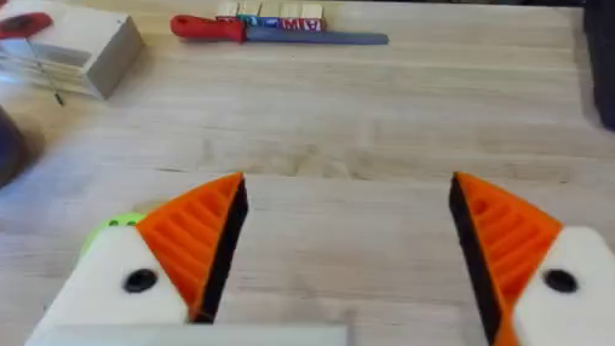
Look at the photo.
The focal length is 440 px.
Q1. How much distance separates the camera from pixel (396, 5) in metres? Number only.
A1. 0.660

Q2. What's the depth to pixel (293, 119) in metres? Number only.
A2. 0.565

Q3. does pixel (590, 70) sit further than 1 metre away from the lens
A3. nope

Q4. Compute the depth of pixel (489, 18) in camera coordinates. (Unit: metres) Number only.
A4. 0.631

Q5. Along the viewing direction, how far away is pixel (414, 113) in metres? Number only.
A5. 0.555

